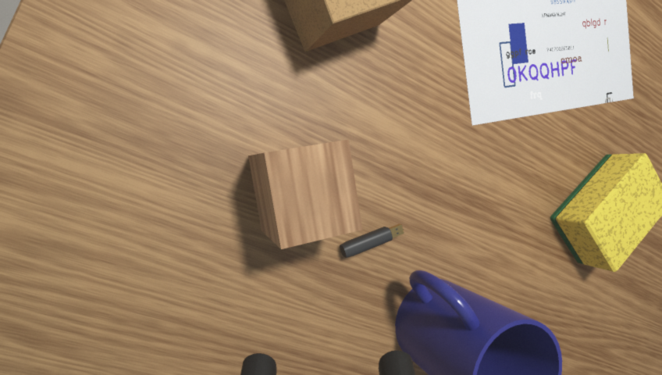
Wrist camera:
> Depth estimate for the plug at [370, 240], please. Reply in plain English.
I'd estimate 12.2 inches.
> I want to know how far the surface at [580, 213] is from the camera. Reply in plain English.
Roughly 14.4 inches.
> farther from camera: the mug at [469, 339] than the sponge at [610, 211]?
Nope.
